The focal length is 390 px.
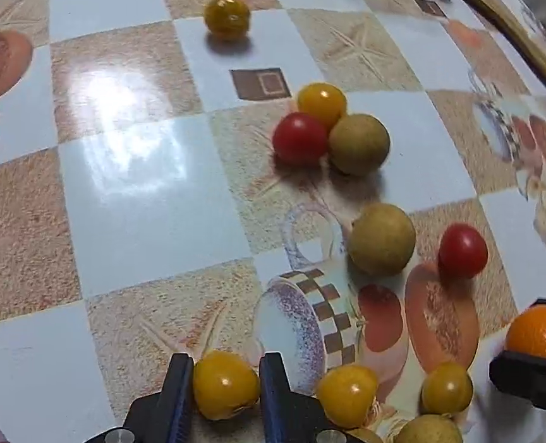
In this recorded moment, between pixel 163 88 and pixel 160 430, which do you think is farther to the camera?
pixel 163 88

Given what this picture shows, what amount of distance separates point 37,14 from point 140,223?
14.5 cm

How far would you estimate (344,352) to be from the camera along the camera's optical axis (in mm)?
140

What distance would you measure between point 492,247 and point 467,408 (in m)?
0.080

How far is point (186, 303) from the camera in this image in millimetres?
133

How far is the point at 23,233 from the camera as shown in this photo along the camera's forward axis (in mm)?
126

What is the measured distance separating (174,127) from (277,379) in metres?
0.108

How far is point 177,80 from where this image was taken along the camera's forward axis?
166 mm

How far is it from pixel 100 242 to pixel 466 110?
8.26 inches

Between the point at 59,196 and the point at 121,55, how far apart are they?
0.077 metres

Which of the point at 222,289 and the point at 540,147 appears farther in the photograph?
the point at 540,147

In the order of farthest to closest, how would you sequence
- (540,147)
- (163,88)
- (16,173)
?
(540,147)
(163,88)
(16,173)

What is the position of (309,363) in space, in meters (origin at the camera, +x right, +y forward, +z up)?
(0.014, 0.136, -0.051)

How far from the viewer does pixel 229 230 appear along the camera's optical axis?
0.146m

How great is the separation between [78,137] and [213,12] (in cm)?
8.7

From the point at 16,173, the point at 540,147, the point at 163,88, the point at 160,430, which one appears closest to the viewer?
the point at 160,430

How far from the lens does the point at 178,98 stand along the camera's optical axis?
0.534ft

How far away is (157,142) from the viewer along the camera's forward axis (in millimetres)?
152

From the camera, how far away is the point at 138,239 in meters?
0.136

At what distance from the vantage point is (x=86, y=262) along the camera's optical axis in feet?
0.422

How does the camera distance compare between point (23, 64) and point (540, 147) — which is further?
point (540, 147)

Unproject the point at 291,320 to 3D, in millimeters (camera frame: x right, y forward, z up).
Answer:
(7, 140, -36)

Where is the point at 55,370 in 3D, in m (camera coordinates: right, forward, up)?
(-0.075, 0.112, -0.051)
